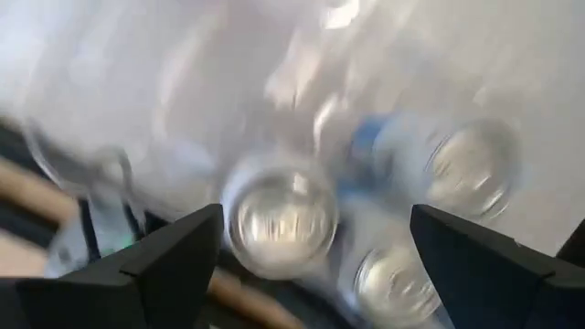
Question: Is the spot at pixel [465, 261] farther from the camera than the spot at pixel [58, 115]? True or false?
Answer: false

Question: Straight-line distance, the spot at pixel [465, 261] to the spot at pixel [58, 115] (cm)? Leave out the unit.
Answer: 30.1

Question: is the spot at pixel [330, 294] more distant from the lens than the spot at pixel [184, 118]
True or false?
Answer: true

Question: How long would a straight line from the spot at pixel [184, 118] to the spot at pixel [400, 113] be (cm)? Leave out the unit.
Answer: 19.9

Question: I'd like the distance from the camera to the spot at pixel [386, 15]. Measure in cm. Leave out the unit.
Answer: 26.2

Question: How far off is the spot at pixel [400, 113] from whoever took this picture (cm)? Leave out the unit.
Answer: 28.2

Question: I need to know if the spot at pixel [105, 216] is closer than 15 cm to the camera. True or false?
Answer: false

